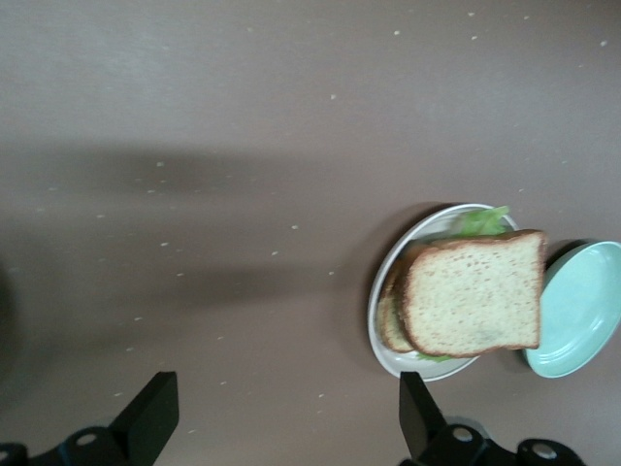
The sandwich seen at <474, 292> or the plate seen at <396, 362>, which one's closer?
the sandwich
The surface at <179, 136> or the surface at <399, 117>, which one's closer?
the surface at <179, 136>
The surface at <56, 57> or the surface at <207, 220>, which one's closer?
the surface at <56, 57>
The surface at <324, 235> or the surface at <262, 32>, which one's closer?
the surface at <262, 32>
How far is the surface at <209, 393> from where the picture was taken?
approximately 33.9 centimeters
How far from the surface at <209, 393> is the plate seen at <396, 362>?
approximately 19.6 centimeters
